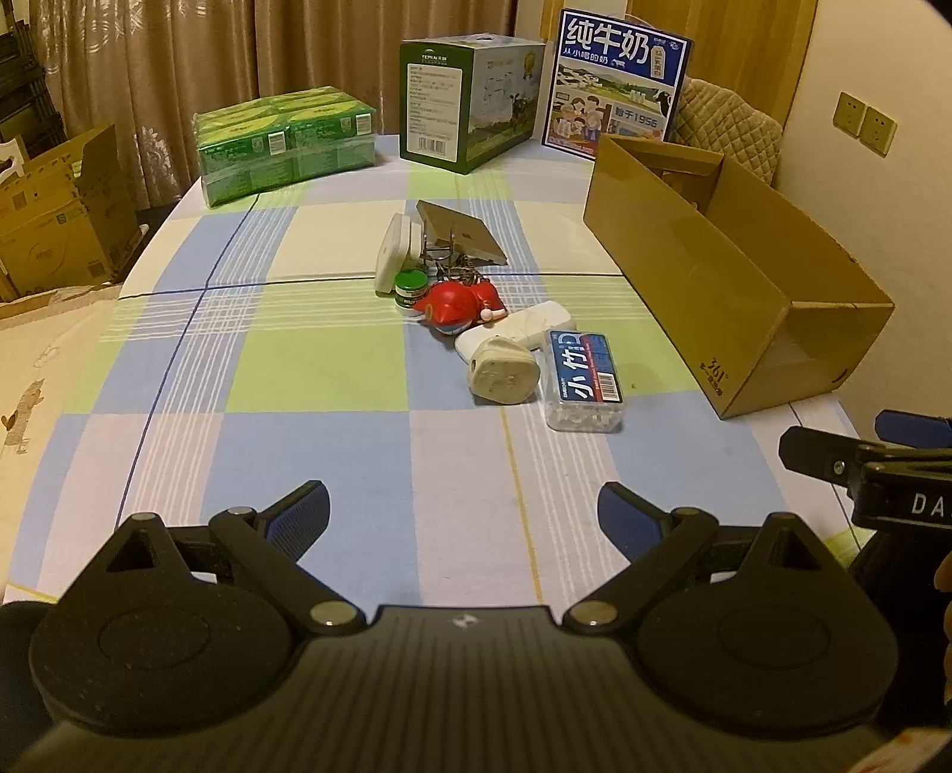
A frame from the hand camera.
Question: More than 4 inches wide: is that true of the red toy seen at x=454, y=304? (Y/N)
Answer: N.

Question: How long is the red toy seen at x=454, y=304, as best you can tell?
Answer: Roughly 2.6 inches.

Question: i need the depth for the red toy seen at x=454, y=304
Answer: The depth is 14.2 inches.

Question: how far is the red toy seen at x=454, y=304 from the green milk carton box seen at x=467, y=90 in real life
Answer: My estimate is 14.7 inches.

